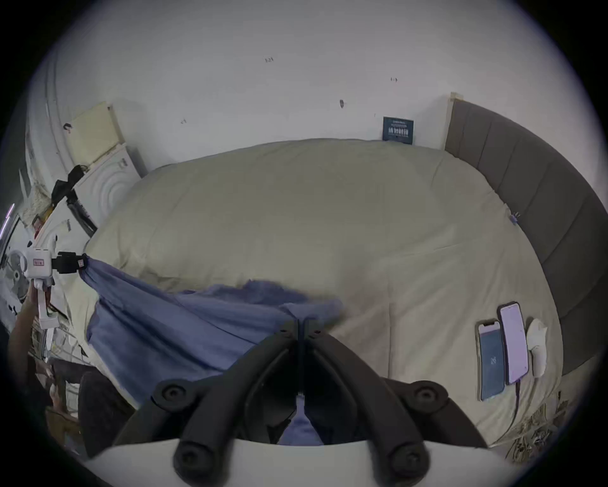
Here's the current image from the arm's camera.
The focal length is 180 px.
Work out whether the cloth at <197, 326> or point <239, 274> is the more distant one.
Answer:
point <239, 274>
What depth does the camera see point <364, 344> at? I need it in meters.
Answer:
approximately 0.216 m
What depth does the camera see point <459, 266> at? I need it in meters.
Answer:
approximately 0.259 m
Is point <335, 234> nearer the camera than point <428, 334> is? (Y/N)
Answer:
N
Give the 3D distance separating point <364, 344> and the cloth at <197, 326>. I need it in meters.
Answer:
approximately 0.222 m
